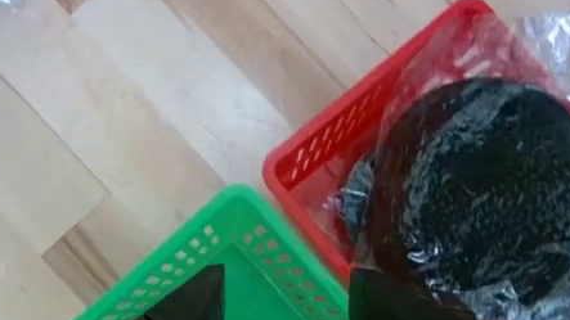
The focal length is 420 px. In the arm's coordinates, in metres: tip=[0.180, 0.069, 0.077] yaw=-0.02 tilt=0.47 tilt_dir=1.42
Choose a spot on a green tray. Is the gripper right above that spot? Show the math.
Green tray: pixel (286, 310)
Spot straight below the gripper: (259, 267)
Error right in the image ~ 0.014 m
Error up in the image ~ -0.021 m
Image right, in the arm's axes = (cos(yaw), sin(yaw)) = (cos(-0.02), sin(-0.02)) = (1.000, -0.020)
Image up, in the arm's axes = (-sin(yaw), cos(yaw)) = (0.020, 1.000)
Move = error right * image right + error up * image up = 0.014 * (1.000, -0.020) + (-0.021) * (0.020, 1.000) = (0.014, -0.021) m
Goal = tip + move = (0.180, 0.069) + (0.014, -0.021) = (0.194, 0.048) m
Length of the move = sqrt(0.014**2 + (-0.021)**2) = 0.025 m
Lined up (within 0.02 m)? 0.025 >= 0.02, so no
